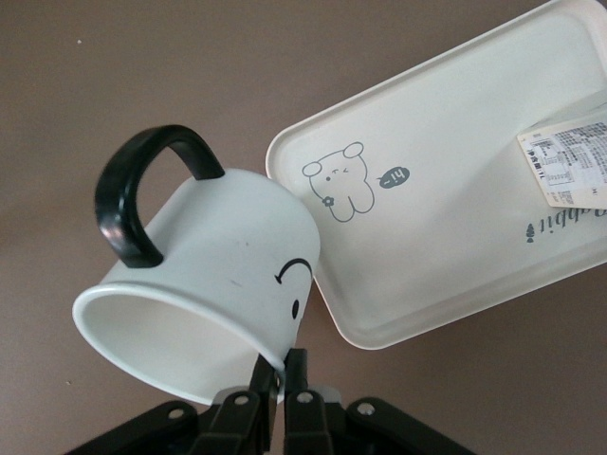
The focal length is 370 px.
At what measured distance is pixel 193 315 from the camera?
0.633 feet

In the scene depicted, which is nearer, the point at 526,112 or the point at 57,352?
the point at 526,112

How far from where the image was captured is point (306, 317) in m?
0.355

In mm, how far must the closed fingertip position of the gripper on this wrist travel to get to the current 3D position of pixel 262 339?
44

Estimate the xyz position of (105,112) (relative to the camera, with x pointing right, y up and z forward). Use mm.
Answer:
(-194, 115, 351)

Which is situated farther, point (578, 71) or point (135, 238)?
point (578, 71)

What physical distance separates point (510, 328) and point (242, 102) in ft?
1.065

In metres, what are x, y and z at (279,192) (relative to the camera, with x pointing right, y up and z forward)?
(-0.013, 0.018, 0.175)

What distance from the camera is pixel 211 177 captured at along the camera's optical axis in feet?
0.547

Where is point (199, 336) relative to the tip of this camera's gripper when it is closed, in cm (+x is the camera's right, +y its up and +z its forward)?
(-4.6, 0.7, 2.8)

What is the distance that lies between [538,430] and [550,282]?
0.482 feet

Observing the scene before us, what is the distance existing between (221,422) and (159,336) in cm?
8.6

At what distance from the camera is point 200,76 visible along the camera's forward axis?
33.9 centimetres

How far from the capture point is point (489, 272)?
0.334 meters

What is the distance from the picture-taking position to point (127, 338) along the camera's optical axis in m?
0.160

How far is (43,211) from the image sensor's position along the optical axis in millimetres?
370

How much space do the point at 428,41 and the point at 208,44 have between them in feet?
0.645

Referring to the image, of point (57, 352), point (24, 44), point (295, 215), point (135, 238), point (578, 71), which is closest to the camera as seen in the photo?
point (135, 238)

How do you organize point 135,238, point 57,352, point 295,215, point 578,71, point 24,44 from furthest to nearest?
1. point 57,352
2. point 24,44
3. point 578,71
4. point 295,215
5. point 135,238

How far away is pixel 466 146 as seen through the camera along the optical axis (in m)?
0.323

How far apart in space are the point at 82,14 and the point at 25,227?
21.6cm

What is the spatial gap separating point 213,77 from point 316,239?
9.07 inches

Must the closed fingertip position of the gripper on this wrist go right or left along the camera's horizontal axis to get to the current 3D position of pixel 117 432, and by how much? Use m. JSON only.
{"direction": "left", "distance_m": 0.042}

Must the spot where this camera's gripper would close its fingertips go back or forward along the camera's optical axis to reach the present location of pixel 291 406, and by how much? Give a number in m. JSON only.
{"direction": "back", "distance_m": 0.051}

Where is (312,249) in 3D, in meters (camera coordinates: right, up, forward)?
(0.003, -0.009, 0.178)

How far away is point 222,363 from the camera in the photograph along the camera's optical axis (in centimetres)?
18.7
